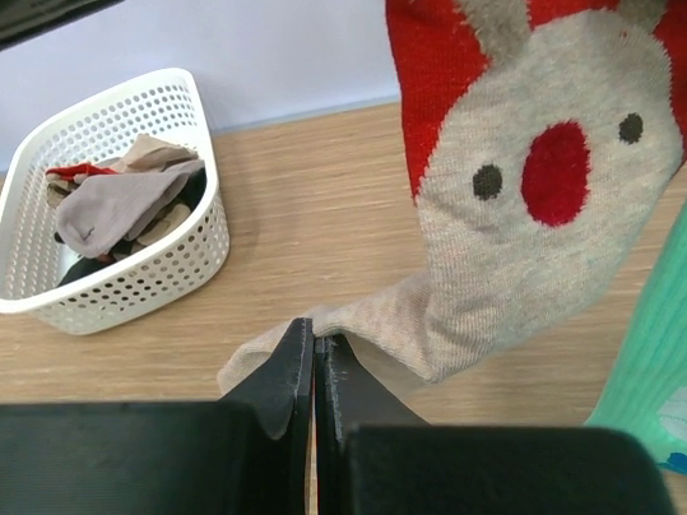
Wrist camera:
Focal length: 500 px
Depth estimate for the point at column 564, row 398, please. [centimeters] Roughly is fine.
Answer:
It's about 33cm away.
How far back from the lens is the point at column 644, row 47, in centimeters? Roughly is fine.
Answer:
It's roughly 10cm from the lens.
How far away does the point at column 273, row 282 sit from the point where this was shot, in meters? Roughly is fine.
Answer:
0.46m or so.
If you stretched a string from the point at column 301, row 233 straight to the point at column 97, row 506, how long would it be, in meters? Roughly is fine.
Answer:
Somewhere around 0.47m.
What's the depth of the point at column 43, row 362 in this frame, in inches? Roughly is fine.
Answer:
About 19in from the camera.
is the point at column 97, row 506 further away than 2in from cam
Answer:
no
